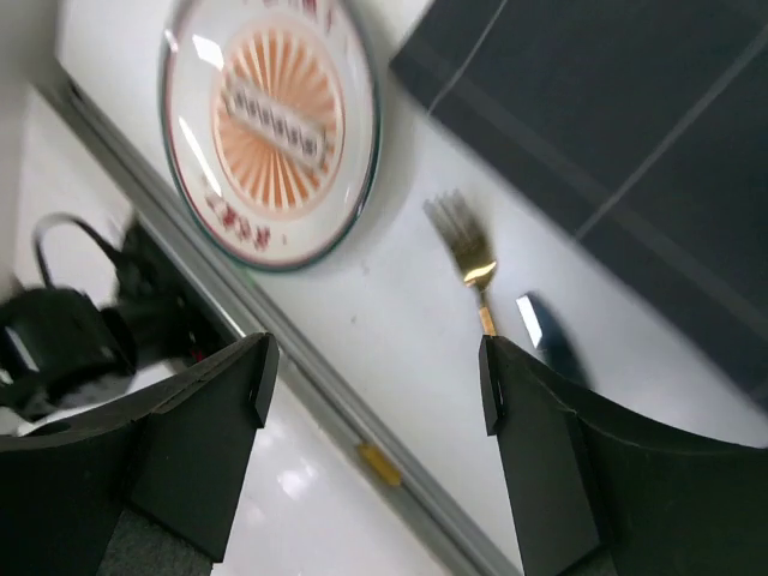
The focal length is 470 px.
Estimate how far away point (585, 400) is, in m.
0.092
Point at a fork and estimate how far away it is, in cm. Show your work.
Pixel: (449, 213)
Opposite edges: (459, 269), (492, 253)
Size in pixels = √((492 - 459)² + (269 - 253)²) = 37 px
Physical size ≈ 2.2 cm
Distance = focal length × physical size / size in pixels = 470 × 2.2 / 37 = 27.9 cm
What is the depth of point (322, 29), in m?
0.279
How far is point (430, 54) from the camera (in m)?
0.243
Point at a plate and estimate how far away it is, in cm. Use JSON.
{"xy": [270, 113], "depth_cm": 32.1}
